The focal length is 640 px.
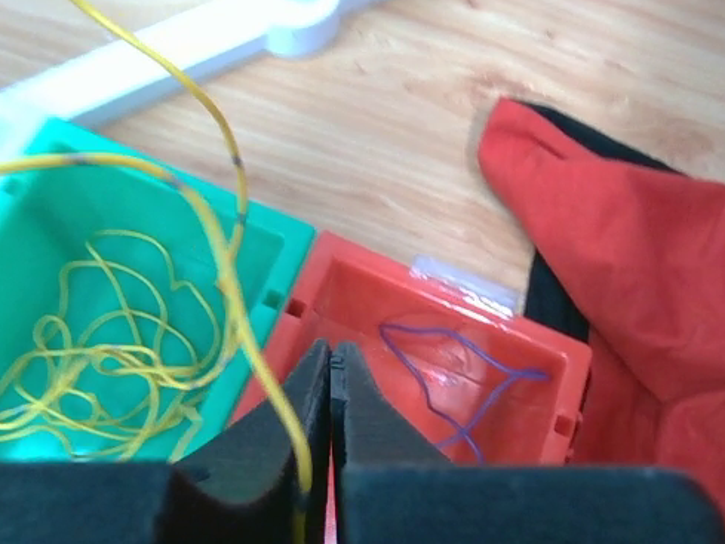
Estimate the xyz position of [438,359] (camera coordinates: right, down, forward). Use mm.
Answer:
(37, 43, 312)

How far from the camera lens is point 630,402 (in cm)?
31.6

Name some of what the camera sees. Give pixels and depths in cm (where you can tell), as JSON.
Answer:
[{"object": "red bin", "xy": [436, 310], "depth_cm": 25.7}, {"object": "thin purple cable", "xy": [466, 368]}, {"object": "green bin", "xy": [280, 236], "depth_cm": 25.4}, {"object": "yellow cables", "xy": [95, 352]}]

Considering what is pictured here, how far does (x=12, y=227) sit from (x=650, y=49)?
386 millimetres

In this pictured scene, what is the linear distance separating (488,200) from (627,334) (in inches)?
4.15

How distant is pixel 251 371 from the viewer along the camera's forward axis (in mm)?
236

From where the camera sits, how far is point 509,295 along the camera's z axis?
0.34m

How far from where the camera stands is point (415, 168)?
1.191ft

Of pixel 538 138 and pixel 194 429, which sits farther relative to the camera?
pixel 538 138

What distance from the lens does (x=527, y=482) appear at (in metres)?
0.03

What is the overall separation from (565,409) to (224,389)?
12.9 cm

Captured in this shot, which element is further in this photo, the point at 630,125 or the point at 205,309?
the point at 630,125

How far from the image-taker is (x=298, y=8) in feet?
1.17

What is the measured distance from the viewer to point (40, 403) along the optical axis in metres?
0.27

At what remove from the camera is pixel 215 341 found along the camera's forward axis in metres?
0.31

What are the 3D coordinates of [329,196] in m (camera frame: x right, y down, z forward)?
(-0.018, -0.041, 0.350)

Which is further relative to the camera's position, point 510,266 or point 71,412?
point 510,266

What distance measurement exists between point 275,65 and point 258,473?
1.106 feet
